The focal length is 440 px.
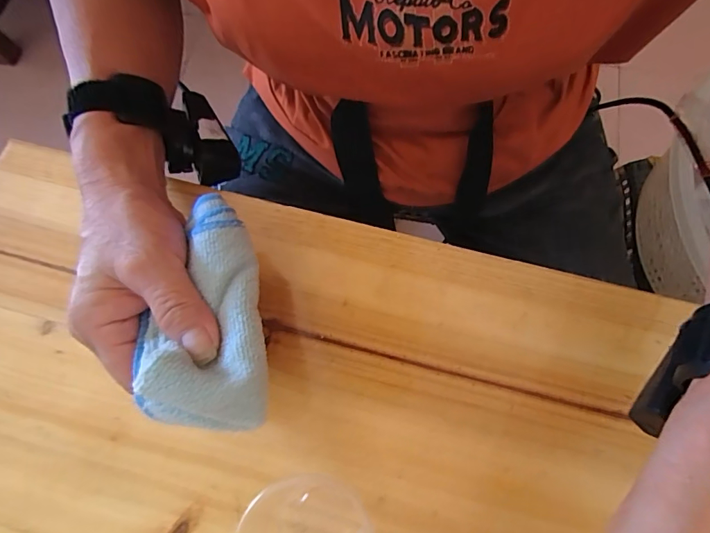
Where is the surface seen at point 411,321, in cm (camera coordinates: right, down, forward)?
(3.9, 3.7, 29.5)

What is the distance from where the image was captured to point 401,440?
273 mm

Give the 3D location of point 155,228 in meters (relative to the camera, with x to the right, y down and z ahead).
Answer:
(-0.105, -0.020, 0.245)

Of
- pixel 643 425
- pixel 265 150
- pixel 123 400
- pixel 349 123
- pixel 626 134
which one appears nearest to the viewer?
pixel 643 425

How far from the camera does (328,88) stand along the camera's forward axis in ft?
0.976

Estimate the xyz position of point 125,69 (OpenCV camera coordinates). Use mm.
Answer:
(-146, -126, 297)

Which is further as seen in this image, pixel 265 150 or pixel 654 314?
pixel 265 150

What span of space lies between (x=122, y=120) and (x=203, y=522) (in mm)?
247

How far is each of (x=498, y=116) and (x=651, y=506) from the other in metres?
0.284

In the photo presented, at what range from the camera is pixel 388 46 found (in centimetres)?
23.8

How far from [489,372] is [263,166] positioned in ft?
0.940

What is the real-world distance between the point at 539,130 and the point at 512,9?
0.552 feet

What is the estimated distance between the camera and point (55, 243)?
334 mm

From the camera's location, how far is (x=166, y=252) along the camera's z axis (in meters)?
0.241

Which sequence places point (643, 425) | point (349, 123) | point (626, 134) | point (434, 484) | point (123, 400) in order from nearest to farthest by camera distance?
1. point (643, 425)
2. point (434, 484)
3. point (123, 400)
4. point (349, 123)
5. point (626, 134)

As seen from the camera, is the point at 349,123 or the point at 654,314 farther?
the point at 349,123

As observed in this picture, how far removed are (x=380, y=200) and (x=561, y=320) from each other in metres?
0.197

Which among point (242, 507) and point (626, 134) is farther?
point (626, 134)

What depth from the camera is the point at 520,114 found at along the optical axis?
343 mm

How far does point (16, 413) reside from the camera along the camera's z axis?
297mm

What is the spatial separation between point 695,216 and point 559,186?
11.6cm

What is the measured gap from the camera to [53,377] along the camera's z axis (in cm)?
30.6

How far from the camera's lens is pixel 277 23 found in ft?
0.807
